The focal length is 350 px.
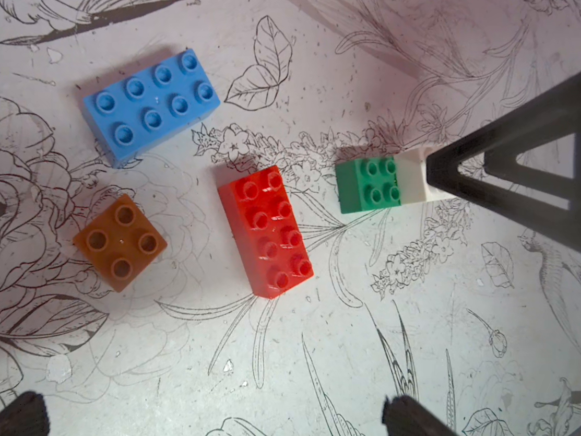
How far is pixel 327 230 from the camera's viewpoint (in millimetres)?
242

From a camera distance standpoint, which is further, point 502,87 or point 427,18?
point 502,87

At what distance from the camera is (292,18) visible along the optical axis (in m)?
0.242

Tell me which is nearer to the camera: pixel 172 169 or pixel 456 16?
pixel 172 169

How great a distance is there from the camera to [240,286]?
0.672 ft

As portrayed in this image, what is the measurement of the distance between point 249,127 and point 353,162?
2.79 inches

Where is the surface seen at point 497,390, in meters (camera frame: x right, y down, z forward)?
(0.158, 0.128, 0.319)

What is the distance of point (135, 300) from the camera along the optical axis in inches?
6.73

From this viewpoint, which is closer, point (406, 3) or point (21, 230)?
point (21, 230)

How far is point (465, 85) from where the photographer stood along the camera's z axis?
33.5 cm

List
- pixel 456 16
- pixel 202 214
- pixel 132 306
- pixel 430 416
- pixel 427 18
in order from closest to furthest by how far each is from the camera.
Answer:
pixel 430 416
pixel 132 306
pixel 202 214
pixel 427 18
pixel 456 16

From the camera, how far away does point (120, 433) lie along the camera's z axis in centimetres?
16.2

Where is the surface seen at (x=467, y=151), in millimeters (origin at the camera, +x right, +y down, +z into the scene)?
(85, -31, 197)

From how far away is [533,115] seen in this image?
16.7cm

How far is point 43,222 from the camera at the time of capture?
14.9 cm

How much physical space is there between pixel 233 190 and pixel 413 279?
0.521 feet

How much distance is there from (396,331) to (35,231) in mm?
237

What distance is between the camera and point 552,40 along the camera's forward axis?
418mm

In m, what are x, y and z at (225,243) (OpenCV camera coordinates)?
(-0.039, 0.014, 0.202)

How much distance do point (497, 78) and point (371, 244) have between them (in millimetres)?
210

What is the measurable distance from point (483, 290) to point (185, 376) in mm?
251

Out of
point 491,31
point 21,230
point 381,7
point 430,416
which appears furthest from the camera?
point 491,31

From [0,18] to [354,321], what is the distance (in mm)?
259
